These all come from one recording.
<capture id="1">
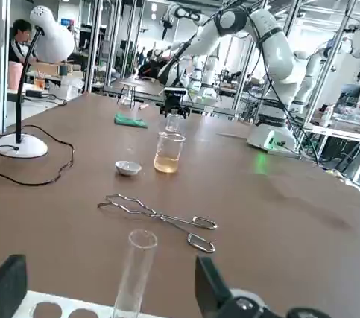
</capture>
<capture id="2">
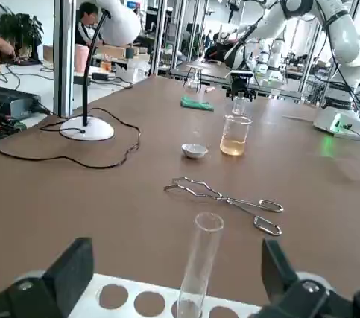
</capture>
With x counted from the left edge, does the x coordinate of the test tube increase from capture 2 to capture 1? no
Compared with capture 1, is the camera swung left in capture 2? yes
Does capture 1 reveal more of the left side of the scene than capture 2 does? no
